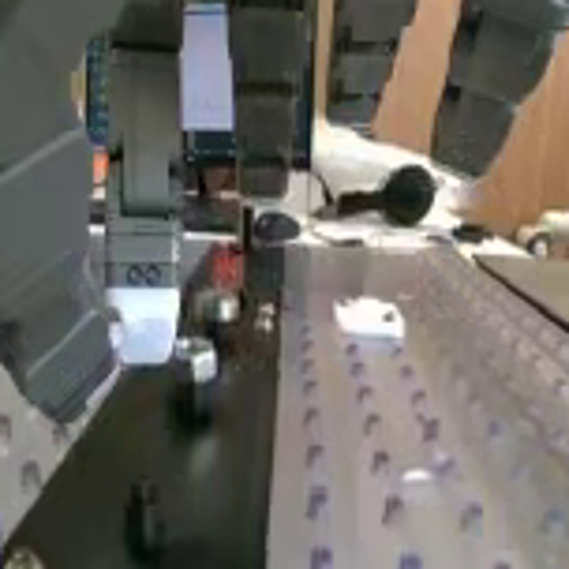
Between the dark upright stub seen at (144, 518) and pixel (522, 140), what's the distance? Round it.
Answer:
2.93m
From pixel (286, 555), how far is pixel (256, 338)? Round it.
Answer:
0.13m
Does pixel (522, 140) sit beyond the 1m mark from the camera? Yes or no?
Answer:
yes
